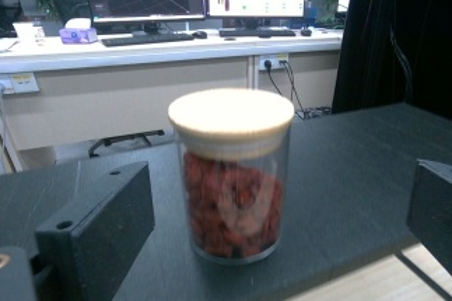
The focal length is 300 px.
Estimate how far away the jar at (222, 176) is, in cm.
17.9
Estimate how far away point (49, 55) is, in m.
1.364
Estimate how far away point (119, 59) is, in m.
1.432
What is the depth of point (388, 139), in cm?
35.1
